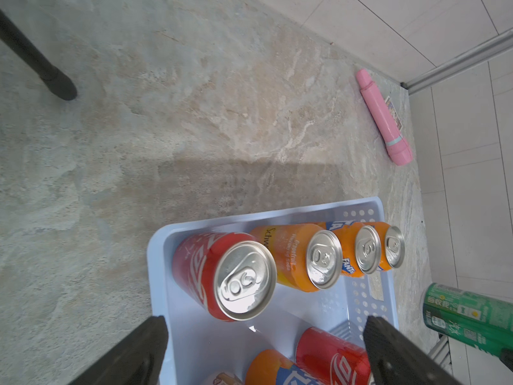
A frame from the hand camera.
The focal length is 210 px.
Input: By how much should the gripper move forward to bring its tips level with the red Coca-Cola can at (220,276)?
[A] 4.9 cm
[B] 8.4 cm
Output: A
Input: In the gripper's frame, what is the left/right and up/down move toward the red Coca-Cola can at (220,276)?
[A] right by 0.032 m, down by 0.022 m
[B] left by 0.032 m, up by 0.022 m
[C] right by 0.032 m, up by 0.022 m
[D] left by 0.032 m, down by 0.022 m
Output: D
